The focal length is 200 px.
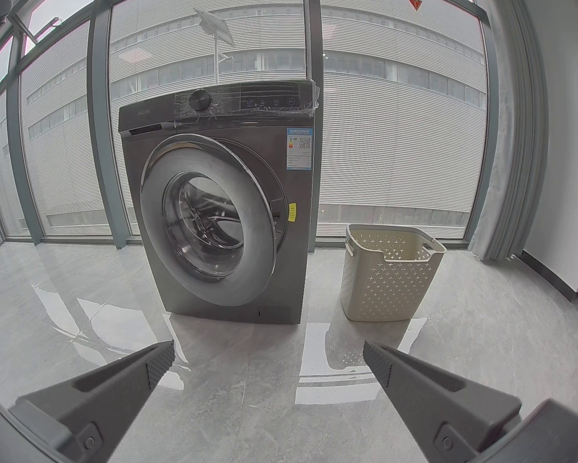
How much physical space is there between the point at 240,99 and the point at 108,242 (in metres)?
1.715

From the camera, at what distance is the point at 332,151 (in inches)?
46.96

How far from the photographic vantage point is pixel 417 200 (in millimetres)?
1364

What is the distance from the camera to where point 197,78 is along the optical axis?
39.42 inches

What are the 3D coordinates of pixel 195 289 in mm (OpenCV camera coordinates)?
(-321, 199, 640)

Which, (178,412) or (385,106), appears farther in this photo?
(385,106)

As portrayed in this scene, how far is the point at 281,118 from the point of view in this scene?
47.6cm

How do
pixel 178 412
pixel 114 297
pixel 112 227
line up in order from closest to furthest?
pixel 178 412 → pixel 114 297 → pixel 112 227

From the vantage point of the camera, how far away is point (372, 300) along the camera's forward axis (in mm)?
746

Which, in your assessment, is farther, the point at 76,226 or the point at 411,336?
the point at 76,226

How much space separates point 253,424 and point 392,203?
4.746ft

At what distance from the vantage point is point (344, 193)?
1311 mm

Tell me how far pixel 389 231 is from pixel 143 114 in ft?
3.362

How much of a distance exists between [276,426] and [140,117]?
3.122ft

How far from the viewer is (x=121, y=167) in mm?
1186

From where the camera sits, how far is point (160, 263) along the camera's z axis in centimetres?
64.7

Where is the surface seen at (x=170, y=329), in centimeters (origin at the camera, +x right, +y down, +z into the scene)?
(-47.7, 39.8, 68.7)

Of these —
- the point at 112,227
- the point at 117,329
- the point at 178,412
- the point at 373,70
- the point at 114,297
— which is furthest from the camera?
the point at 112,227

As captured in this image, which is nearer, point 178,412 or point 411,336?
point 178,412

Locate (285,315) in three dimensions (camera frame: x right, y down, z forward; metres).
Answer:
(-0.008, 0.319, 0.739)

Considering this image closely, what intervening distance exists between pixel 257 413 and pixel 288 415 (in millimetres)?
87

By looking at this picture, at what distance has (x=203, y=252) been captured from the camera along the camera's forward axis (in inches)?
25.36

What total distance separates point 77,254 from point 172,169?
1.599 metres
